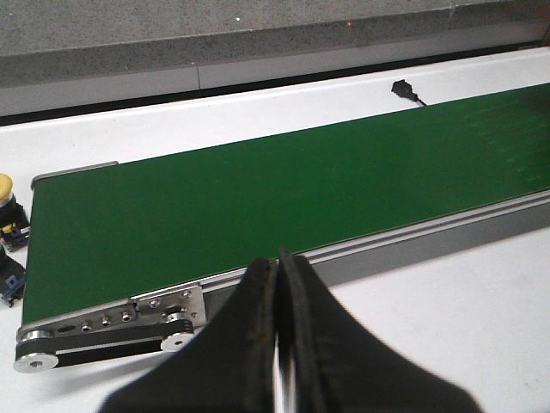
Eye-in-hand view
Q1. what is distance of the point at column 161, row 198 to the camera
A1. About 387 mm.

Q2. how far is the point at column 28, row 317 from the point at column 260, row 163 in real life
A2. About 231 mm.

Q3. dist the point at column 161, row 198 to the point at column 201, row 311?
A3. About 108 mm.

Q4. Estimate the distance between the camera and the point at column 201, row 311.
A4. About 357 mm.

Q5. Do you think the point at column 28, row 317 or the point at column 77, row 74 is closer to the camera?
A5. The point at column 28, row 317.

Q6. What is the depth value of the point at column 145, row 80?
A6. About 566 mm.

